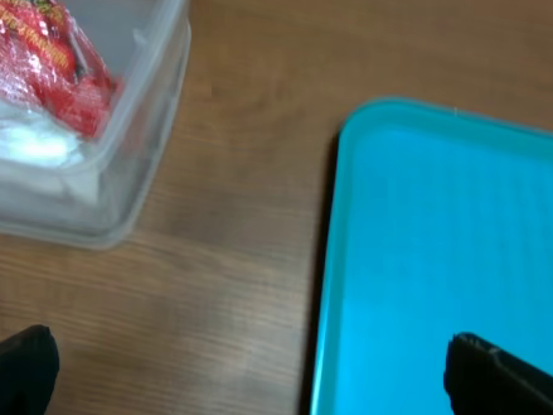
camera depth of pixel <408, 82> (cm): 33.4
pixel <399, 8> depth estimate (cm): 36.8
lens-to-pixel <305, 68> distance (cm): 32.0
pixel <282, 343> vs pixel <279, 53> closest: pixel <282, 343>
